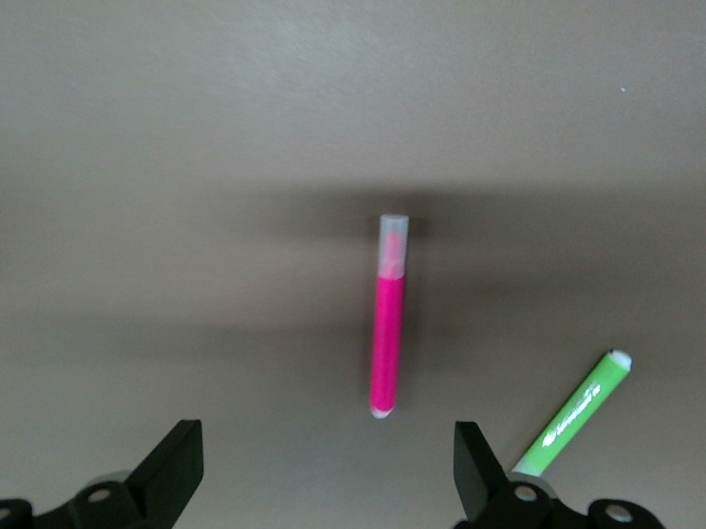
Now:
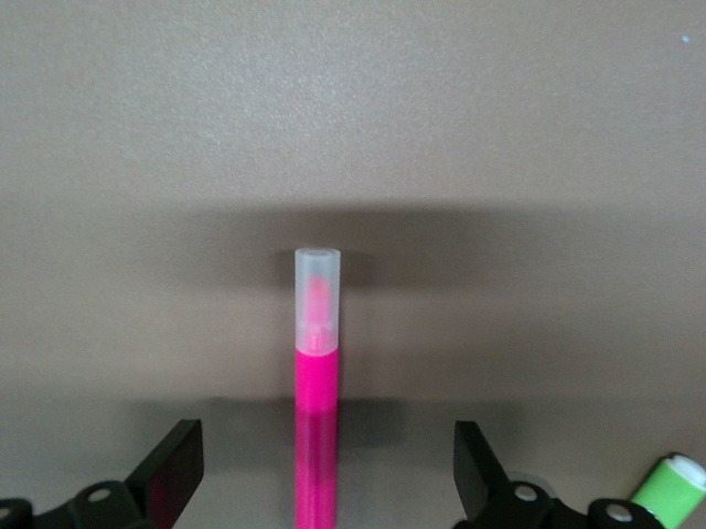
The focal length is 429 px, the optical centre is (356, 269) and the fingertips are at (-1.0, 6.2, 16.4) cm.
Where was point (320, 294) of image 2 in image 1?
[396, 243]
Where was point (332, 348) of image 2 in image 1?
[401, 275]
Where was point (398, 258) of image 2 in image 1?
[442, 221]
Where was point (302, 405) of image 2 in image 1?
[381, 310]
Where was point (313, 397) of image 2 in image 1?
[388, 305]
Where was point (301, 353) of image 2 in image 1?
[381, 277]
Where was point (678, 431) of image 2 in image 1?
[615, 336]
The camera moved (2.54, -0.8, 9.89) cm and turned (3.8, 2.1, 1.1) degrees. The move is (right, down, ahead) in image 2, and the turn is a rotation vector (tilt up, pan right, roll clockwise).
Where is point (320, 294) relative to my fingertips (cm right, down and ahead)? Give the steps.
Match in image 1: (396, 243)
Lens distortion: small
Corrected for the turn = (396, 243) rotated by (-3.8, -2.1, -1.1) degrees = (380, 271)
Disparity in x = 380 - 320 = 60 px
Pixels from centre = 380 - 356 = 24 px
Depth = (focal length * move right - pixels from centre * move ahead) / disparity = (429 * 2.54 - 24 * 9.89) / 60 = (1089.66 - 237.36) / 60 = 852.3 / 60 = 14.2 cm
Right of the camera = (x - centre x) * depth / focal length = (320 - 356) * 14.2 / 429 = -1.2 cm
Down from the camera = (y - centre y) * depth / focal length = (294 - 269) * 14.2 / 429 = 0.8 cm
From the fingertips = (right, down, depth) - fingertips = (-1.2, 0.8, 14.2) - (-1.0, 6.2, 16.4) = (-0.2, -5.4, -2.2) cm
If I closed now, would that point be between the fingertips? no
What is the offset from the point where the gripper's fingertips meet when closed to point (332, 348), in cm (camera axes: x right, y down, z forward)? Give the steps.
Match in image 1: (401, 275)
Lens distortion: small
Corrected for the turn = (401, 275) rotated by (-3.8, -2.1, -1.1) degrees = (386, 303)
Disparity in x = 386 - 332 = 54 px
Pixels from centre = 386 - 356 = 30 px
Depth = (focal length * move right - pixels from centre * move ahead) / disparity = (429 * 2.54 - 30 * 9.89) / 54 = (1089.66 - 296.7) / 54 = 792.96 / 54 = 14.7 cm
Right of the camera = (x - centre x) * depth / focal length = (332 - 356) * 14.7 / 429 = -0.8 cm
Down from the camera = (y - centre y) * depth / focal length = (348 - 269) * 14.7 / 429 = 2.7 cm
From the fingertips = (right, down, depth) - fingertips = (-0.8, 2.7, 14.7) - (-1.0, 6.2, 16.4) = (0.2, -3.5, -1.7) cm
If I closed now, would that point be between the fingertips? no
